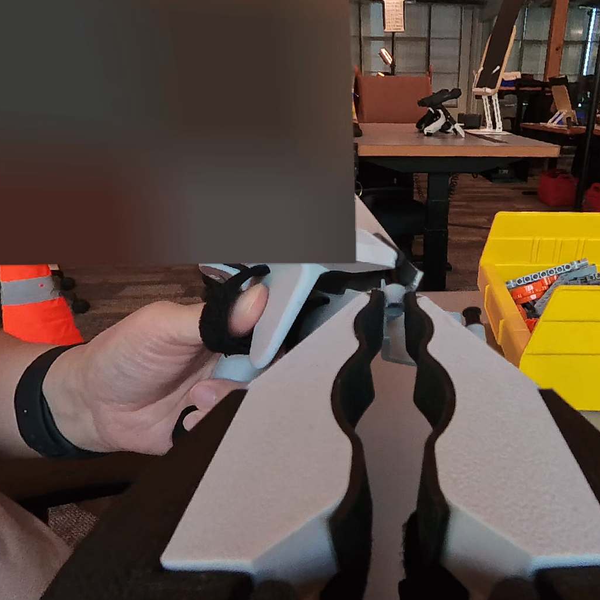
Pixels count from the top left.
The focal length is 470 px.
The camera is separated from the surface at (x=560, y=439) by 7 centimeters.
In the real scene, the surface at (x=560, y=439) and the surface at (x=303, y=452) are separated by 4 centimeters, point to point.
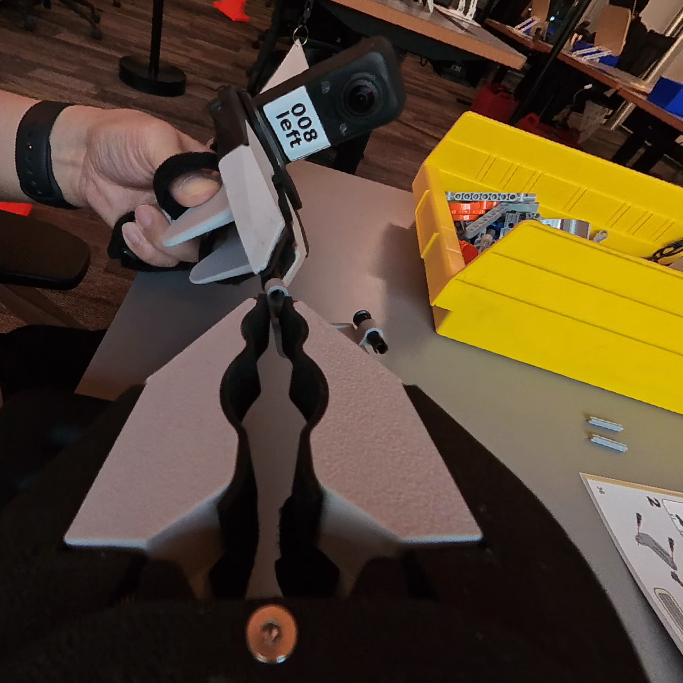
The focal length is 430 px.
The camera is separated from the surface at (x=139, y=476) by 7 centimeters.
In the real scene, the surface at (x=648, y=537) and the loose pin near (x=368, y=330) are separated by 21 centimeters, point to point.
